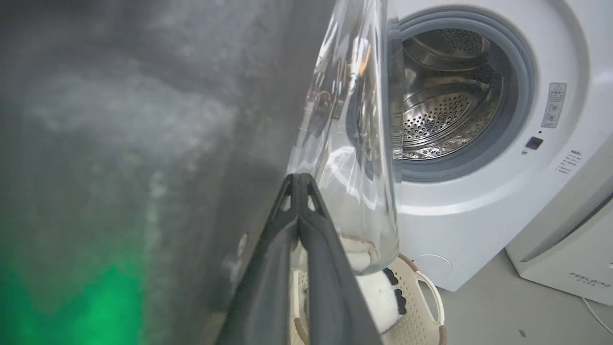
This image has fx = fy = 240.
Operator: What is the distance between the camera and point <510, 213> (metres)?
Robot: 0.487m
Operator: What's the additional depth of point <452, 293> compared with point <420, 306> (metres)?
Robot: 0.193m
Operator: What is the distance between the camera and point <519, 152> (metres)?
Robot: 0.441m
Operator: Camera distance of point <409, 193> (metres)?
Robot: 0.550m
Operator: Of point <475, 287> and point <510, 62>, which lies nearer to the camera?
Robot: Point <510, 62>
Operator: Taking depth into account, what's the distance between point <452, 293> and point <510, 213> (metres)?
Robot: 0.337m
